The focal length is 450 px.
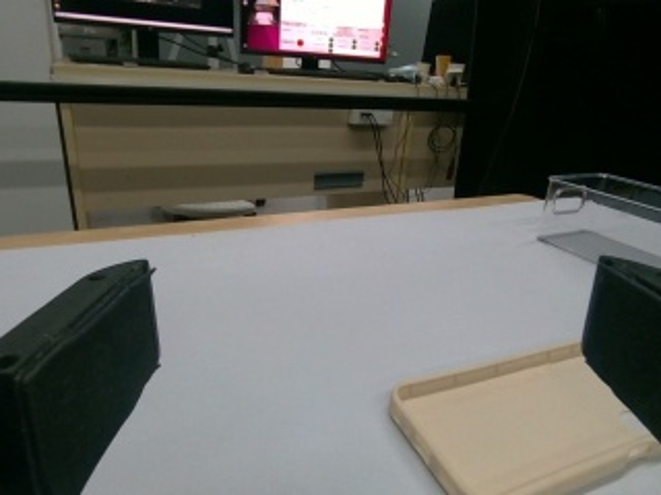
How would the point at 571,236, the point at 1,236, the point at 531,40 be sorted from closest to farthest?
the point at 571,236
the point at 1,236
the point at 531,40

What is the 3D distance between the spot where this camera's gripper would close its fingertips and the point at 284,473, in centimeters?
13.2

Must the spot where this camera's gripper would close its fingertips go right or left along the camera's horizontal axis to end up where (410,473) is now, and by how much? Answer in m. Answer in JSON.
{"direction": "right", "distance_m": 0.029}

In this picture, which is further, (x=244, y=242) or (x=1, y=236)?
(x=1, y=236)

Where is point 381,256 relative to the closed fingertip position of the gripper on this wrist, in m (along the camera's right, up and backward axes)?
(0.042, -0.002, -0.327)

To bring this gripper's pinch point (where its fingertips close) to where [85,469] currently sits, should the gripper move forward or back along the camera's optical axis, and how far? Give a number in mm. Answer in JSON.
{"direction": "back", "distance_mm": 48}

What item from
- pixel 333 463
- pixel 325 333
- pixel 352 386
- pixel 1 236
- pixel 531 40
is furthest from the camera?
pixel 531 40

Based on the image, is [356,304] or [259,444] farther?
[356,304]

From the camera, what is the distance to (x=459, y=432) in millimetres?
232

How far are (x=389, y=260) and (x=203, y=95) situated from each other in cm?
85.7

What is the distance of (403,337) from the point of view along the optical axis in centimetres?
31.1

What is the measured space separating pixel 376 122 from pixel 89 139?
0.97 m

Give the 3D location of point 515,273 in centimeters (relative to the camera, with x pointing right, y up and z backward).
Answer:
(17.6, -2.5, -42.9)

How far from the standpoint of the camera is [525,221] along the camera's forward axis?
0.59 metres

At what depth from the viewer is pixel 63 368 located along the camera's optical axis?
0.06 metres

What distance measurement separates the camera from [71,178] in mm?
1311

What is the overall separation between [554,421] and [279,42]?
6.001 ft

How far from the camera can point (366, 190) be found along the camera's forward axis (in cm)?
179.5

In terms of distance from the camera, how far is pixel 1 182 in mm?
1216

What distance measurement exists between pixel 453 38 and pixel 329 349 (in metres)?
2.13

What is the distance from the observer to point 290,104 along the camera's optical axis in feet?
3.92

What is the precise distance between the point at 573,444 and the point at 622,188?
1.251 feet

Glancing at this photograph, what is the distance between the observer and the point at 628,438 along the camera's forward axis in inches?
9.32

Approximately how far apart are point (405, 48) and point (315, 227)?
8.753 ft

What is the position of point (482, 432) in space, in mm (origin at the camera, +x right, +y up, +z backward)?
(79, -96, -233)

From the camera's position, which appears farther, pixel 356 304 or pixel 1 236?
pixel 1 236

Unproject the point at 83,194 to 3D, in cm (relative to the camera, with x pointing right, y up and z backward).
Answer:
(-75.6, 16.1, -135.5)
